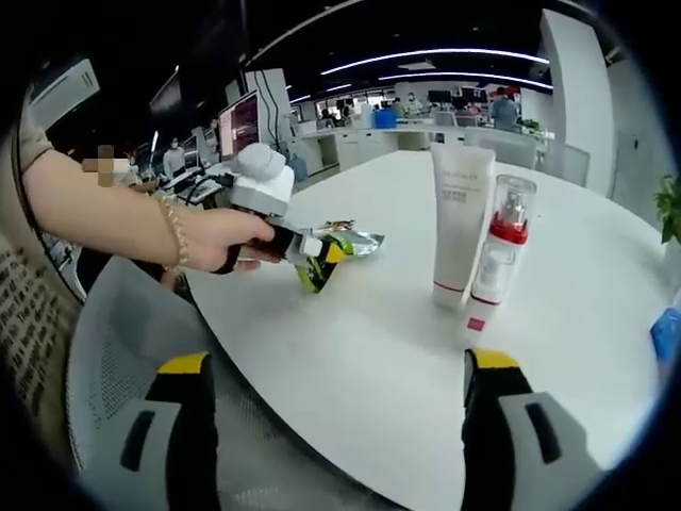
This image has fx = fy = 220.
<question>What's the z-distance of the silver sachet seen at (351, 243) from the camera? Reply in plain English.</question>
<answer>The silver sachet seen at (351, 243) sits about 34.5 cm away.</answer>
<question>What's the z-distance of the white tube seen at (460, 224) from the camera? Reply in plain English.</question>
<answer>The white tube seen at (460, 224) sits about 19.0 cm away.</answer>
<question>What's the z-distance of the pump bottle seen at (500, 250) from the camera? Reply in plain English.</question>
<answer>The pump bottle seen at (500, 250) sits about 14.1 cm away.</answer>
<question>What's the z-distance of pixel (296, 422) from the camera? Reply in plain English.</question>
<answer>Pixel (296, 422) sits about 16.7 cm away.</answer>
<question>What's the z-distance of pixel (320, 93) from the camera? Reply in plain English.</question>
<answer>Pixel (320, 93) sits about 478.8 cm away.</answer>
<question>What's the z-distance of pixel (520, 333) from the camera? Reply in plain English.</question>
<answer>Pixel (520, 333) sits about 18.7 cm away.</answer>
